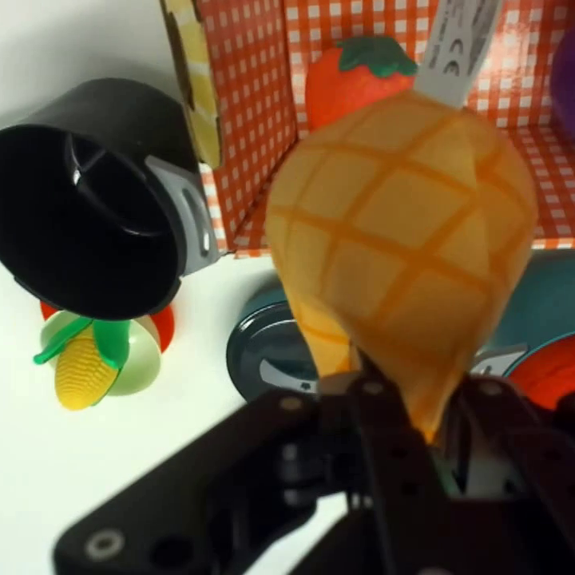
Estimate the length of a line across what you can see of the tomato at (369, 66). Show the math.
Real size ≈ 5.2 cm
Opposite edges: (306, 94), (404, 51)
Size in the image = √((404 - 306)² + (94 - 51)²) = 107 px
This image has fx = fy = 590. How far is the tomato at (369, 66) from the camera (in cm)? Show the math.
Distance from the camera = focal length × real size / size in the image = 590 × 5.2 / 107 = 28.7 cm
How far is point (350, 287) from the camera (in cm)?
14.4
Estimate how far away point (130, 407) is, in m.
0.481
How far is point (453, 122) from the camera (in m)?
0.147
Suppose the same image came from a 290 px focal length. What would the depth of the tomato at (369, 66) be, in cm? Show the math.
Distance from the camera = focal length × real size / size in the image = 290 × 5.2 / 107 = 14.1 cm
